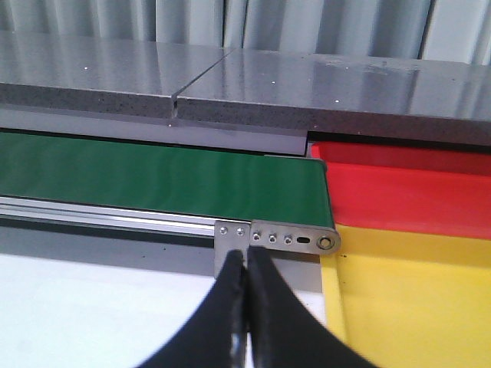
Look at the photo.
Q: Where is the yellow tray at [413, 298] relative to my fingertips, in my own frame?
(A) left: 155 millimeters, up: 162 millimeters, forward: 196 millimeters
(B) right: 155 millimeters, up: 162 millimeters, forward: 196 millimeters
(C) right: 155 millimeters, down: 162 millimeters, forward: 196 millimeters
(D) left: 155 millimeters, down: 162 millimeters, forward: 196 millimeters
A: C
